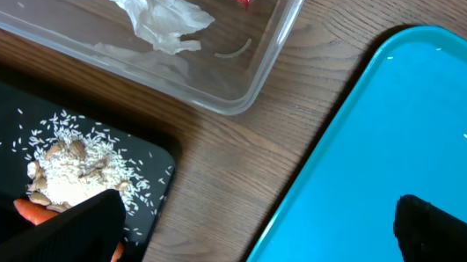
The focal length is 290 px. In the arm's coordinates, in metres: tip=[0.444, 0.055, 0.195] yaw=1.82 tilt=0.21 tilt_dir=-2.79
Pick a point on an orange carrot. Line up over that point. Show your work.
Orange carrot: at (32, 210)
Where the gripper would land: (264, 88)
Error right in the image ≈ -0.261 m
Error up in the image ≈ -0.141 m
Image right, in the arm's axes = (cos(yaw), sin(yaw)) = (cos(1.82), sin(1.82)) = (-0.247, 0.969)
Image up, in the arm's axes = (-sin(yaw), cos(yaw)) = (-0.969, -0.247)
Move = error right × image right + error up × image up = -0.261 × (-0.247, 0.969) + (-0.141) × (-0.969, -0.247) = (0.201, -0.218) m
Goal = tip + move = (0.444, 0.055) + (0.201, -0.218) = (0.645, -0.163) m
Length of the move = √(0.201² + (-0.218)²) = 0.297 m
Lined up already (within 0.02 m)? 0.297 ≥ 0.02, so no
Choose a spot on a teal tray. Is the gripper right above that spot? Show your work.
Teal tray: at (432, 135)
Where the gripper would land: (264, 88)
Error right in the image ≈ 0.173 m
Error up in the image ≈ -0.046 m
Image right, in the arm's axes = (cos(yaw), sin(yaw)) = (cos(1.82), sin(1.82)) = (-0.247, 0.969)
Image up, in the arm's axes = (-sin(yaw), cos(yaw)) = (-0.969, -0.247)
Move = error right × image right + error up × image up = 0.173 × (-0.247, 0.969) + (-0.046) × (-0.969, -0.247) = (0.002, 0.179) m
Goal = tip + move = (0.444, 0.055) + (0.002, 0.179) = (0.446, 0.234) m
Length of the move = √(0.002² + 0.179²) = 0.179 m
Lined up (within 0.02 m)? 0.179 ≥ 0.02, so no
